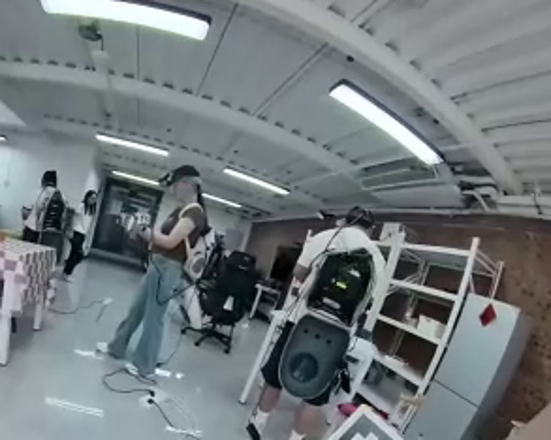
In this picture, how far from the camera is pixel (354, 140)? No need to be exact. Reply in plain English. -> It's roughly 3.8 metres from the lens.
Along the viewing direction, how far away is pixel (232, 213)? No need to be exact. Reply in plain English. -> That's 5.2 metres.
From where this photo was taken, how far away is pixel (292, 249)? No need to be exact. Reply in plain English. -> Roughly 5.2 metres.
If you measured from the camera, would pixel (19, 284) or pixel (309, 403) be closer? Reply in plain English. -> The closer one is pixel (19, 284).
What's the depth to pixel (6, 155)? No need to be exact. Reply in plain English. -> That's 4.0 metres.
Tell me how far into the scene pixel (322, 367) sits, measured from the camera. No need to be exact. Reply in plain English. -> About 1.4 metres from the camera.
